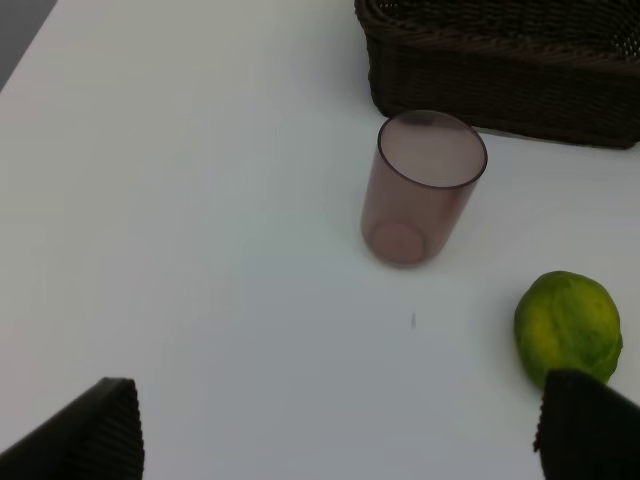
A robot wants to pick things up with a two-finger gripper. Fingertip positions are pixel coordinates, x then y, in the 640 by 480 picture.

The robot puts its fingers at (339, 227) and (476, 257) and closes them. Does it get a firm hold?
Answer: No

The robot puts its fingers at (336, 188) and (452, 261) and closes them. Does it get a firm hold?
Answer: No

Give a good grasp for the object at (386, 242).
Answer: [[355, 157], [488, 201]]

